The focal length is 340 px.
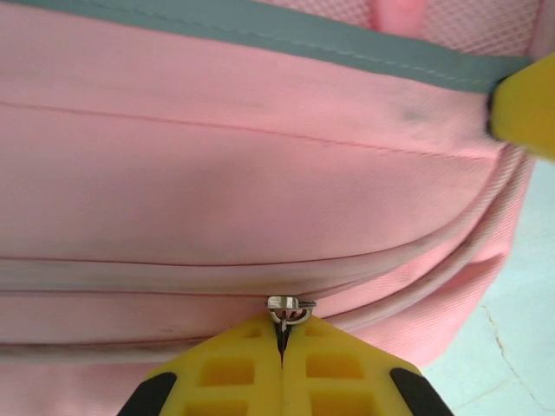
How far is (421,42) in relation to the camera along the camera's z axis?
0.08m

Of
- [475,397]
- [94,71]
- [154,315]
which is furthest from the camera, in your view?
[475,397]

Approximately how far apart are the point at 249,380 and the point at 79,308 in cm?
5.0

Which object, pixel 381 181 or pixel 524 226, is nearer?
pixel 381 181

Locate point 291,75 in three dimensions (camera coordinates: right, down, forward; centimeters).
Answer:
(0.3, -2.9, 7.4)

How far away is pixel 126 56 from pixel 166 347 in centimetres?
7.4

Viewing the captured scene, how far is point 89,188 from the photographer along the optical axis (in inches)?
2.98

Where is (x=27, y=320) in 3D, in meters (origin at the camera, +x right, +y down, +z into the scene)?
(-0.063, 0.028, 0.084)

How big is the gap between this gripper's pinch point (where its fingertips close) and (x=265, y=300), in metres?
0.01

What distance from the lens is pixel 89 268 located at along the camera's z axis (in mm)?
83

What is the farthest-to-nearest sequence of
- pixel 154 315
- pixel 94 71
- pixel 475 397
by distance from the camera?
pixel 475 397 > pixel 154 315 > pixel 94 71

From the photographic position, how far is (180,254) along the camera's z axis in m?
0.09

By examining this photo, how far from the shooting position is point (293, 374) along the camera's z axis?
6.2cm

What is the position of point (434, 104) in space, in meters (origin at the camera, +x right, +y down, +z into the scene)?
(0.039, -0.026, 0.084)

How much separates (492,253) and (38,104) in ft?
0.44

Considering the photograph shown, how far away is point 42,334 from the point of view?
8.7 cm

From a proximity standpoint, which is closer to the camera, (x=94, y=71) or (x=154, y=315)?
(x=94, y=71)

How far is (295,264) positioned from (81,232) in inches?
2.12

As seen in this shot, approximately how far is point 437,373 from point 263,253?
0.18 meters

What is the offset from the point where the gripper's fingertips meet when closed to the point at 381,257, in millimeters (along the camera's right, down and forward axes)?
(28, -20, 4)

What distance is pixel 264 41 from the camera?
7.1 centimetres

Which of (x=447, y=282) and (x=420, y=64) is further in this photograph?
(x=447, y=282)

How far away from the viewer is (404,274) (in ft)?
0.35

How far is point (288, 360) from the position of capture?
0.07m

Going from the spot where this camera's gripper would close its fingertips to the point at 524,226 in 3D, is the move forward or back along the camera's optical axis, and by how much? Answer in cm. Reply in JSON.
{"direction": "forward", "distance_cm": 12.1}

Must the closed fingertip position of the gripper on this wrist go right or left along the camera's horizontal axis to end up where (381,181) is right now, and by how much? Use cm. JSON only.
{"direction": "right", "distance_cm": 2.6}
